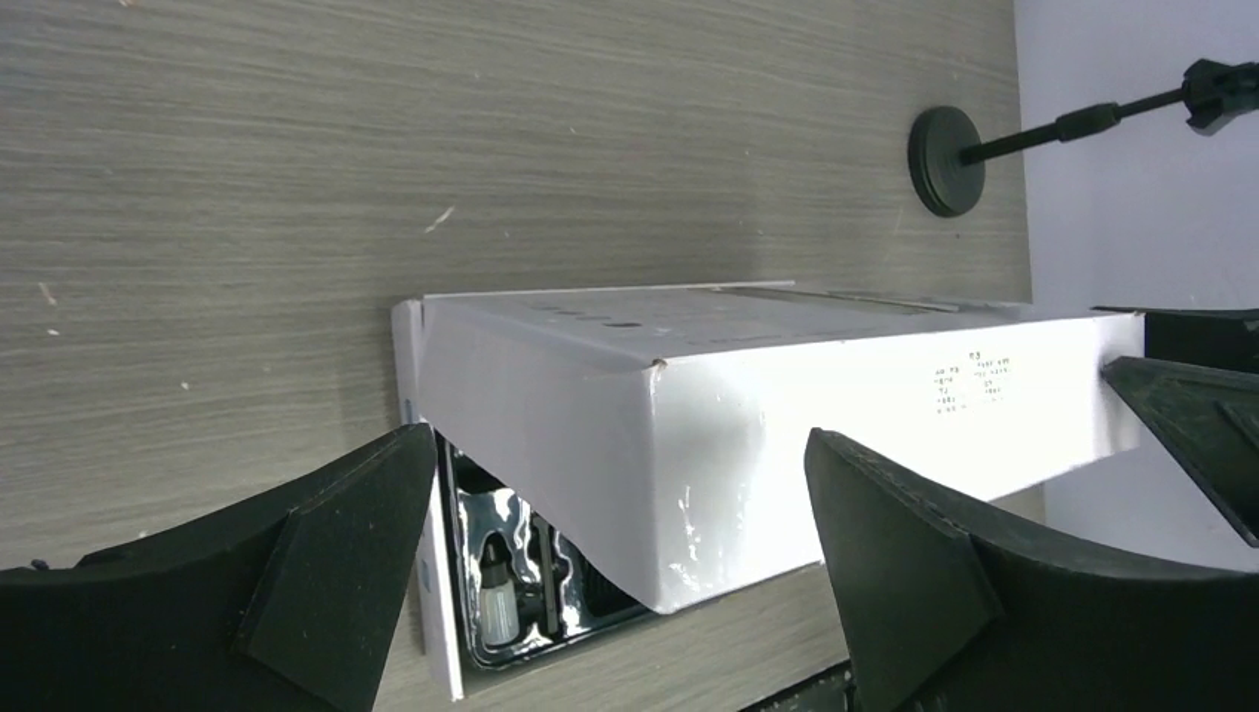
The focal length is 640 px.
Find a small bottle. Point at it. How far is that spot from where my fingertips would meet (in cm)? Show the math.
Where the fingertips would meet: pixel (615, 436), depth ≈ 14.9 cm
Small bottle: pixel (501, 616), depth ≈ 34.3 cm
Forward = object depth - fingertip depth = 34.3 - 14.9 = 19.4 cm
Right of the fingertips ≈ -6.6 cm
Down from the fingertips ≈ 12.1 cm
Straight-line distance = √(forward² + right² + down²) = √(19.4² + (-6.6)² + 12.1²) = 23.8 cm
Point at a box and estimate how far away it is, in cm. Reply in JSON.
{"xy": [631, 399], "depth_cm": 14.9}
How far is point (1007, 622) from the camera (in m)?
0.069
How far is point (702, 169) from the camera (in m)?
0.488
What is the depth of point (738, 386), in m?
0.159
